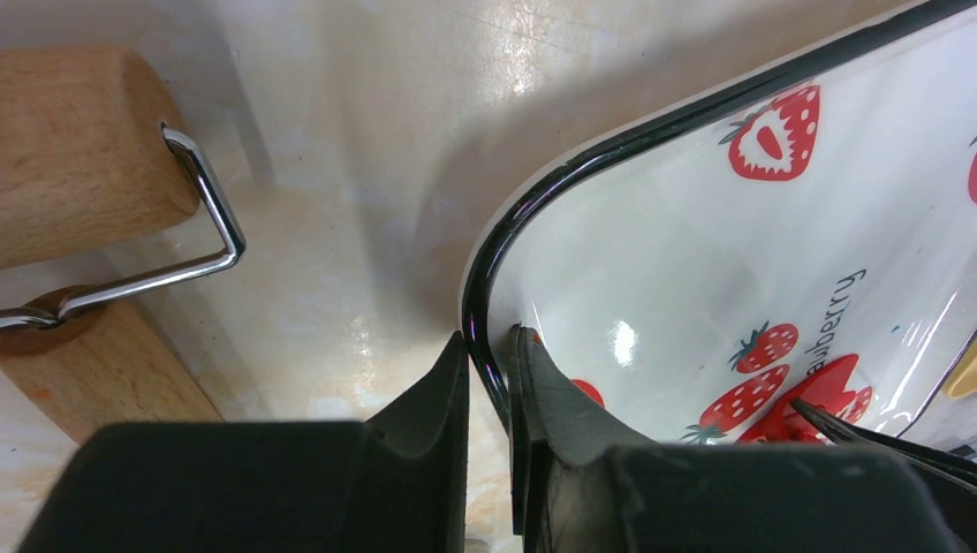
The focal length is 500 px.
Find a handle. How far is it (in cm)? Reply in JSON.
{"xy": [96, 189], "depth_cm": 6.8}
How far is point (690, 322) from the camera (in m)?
0.20
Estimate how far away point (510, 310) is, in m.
0.15
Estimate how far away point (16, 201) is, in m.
0.07
